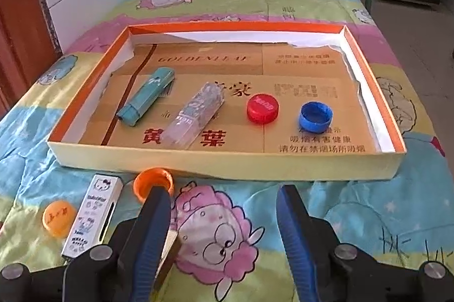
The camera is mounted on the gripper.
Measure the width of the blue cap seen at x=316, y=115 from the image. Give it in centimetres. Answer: 3.2 cm
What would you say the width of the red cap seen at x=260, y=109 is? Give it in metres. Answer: 0.030 m
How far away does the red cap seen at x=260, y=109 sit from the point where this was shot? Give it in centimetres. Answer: 28.0 cm
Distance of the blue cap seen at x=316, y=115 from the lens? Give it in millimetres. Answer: 282 mm
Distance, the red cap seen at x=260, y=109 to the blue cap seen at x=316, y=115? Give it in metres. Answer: 0.054 m
